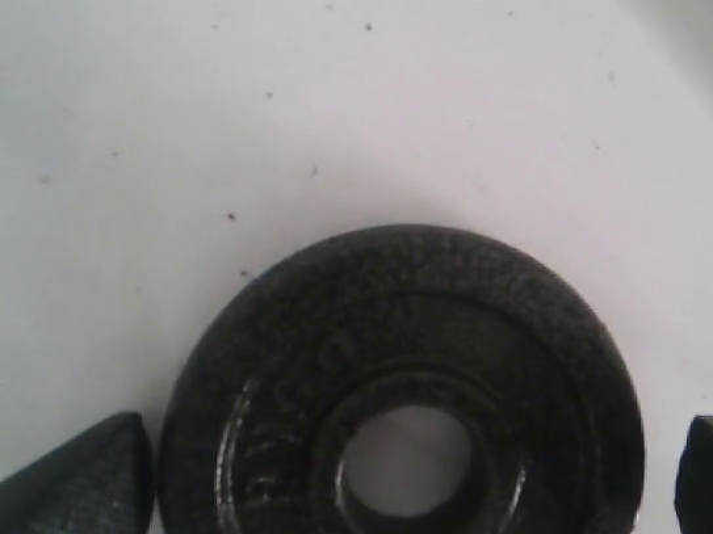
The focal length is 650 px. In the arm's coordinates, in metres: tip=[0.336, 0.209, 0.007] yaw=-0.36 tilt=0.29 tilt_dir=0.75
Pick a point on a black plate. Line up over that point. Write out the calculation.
Black plate: pixel (409, 434)
Where the gripper would land: (405, 433)
Offset right in the image: about 0.001 m
Offset up in the image: about 0.000 m
Image right, in the arm's axes = (cos(yaw), sin(yaw)) = (cos(-0.36), sin(-0.36)) = (0.936, -0.352)
Image up, in the arm's axes = (-sin(yaw), cos(yaw)) = (0.352, 0.936)
Move = offset right * image right + offset up * image up = 0.001 * (0.936, -0.352) + 0.000 * (0.352, 0.936) = (0.001, 0.000) m
New position = tip + move = (0.336, 0.209) + (0.001, 0.000) = (0.337, 0.209) m
Length of the move = sqrt(0.001^2 + 0.000^2) = 0.001 m
Already lined up (within 0.02 m)? 0.001 < 0.02, so yes
